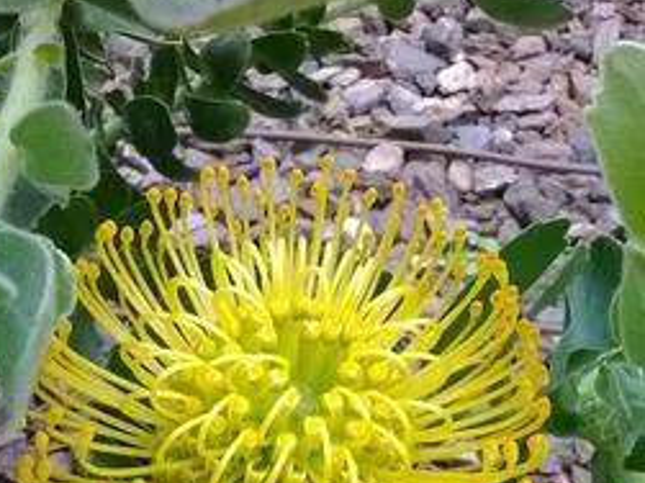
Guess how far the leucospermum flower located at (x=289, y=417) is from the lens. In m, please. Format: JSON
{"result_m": 0.564}
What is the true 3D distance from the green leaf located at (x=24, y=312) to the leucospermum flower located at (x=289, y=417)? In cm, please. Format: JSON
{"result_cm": 13.3}
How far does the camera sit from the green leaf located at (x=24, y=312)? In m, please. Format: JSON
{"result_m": 0.438}
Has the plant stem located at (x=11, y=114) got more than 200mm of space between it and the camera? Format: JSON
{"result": true}
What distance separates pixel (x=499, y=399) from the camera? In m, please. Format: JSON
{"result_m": 0.598}
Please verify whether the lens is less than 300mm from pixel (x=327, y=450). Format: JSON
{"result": false}
